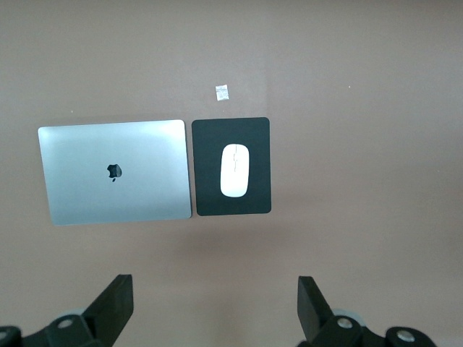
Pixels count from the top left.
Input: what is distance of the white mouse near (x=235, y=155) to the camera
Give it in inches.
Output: 23.3 inches from the camera.
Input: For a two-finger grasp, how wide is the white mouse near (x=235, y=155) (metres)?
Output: My estimate is 0.058 metres.
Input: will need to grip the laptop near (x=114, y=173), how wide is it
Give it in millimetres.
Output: About 208 millimetres across.
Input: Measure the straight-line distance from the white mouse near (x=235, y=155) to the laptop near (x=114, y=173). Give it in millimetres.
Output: About 258 millimetres.
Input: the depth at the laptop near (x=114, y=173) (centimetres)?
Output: The depth is 59.0 centimetres.
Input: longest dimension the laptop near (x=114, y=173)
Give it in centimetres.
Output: Somewhere around 30.4 centimetres.
